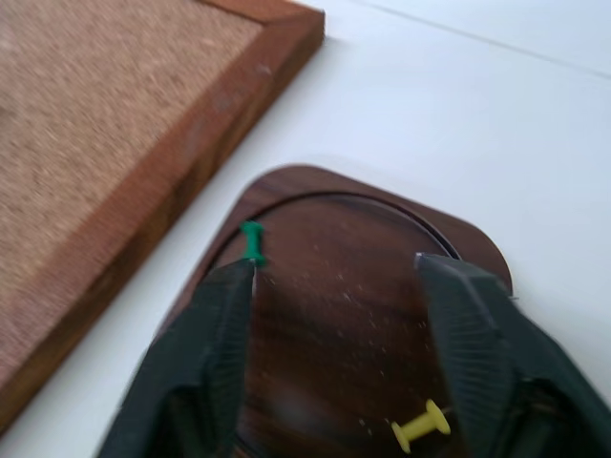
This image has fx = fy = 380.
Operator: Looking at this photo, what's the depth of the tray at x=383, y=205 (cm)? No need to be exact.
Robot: 12 cm
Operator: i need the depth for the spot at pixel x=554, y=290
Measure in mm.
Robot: 115 mm
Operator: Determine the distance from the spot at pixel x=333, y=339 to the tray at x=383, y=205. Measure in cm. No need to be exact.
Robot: 5 cm
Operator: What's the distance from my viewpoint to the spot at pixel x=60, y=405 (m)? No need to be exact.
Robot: 0.11 m
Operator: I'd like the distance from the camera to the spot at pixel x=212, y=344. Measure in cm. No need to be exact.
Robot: 7 cm
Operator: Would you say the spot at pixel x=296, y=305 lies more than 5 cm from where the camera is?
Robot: yes
